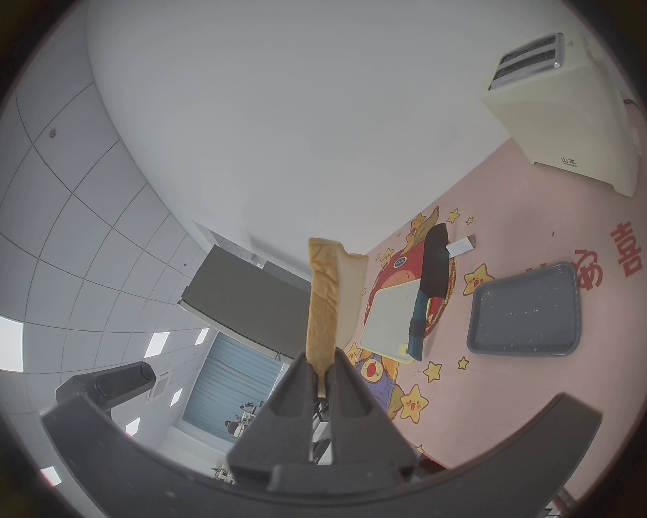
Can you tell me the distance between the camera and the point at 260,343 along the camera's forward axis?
1.04 meters

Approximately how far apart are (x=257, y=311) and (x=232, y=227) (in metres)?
0.75

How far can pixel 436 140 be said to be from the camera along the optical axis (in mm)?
325

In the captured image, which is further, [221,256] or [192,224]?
[192,224]

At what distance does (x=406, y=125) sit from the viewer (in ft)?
1.09

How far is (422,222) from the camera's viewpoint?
501 mm

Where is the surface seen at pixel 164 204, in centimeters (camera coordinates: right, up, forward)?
(-197.8, 67.6, 166.9)

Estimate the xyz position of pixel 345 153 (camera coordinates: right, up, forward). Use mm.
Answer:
(67, 313, 472)

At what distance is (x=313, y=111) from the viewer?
38.6cm

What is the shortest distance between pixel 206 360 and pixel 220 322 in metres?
6.19

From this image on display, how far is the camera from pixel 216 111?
0.45m

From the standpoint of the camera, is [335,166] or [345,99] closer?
[345,99]

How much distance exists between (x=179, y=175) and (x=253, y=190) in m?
0.72

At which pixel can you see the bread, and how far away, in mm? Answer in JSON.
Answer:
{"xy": [322, 307], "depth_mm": 69}

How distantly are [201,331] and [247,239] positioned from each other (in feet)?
14.64

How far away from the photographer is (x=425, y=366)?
254 mm

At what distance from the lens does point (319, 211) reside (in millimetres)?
763

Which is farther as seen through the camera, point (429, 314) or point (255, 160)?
point (255, 160)
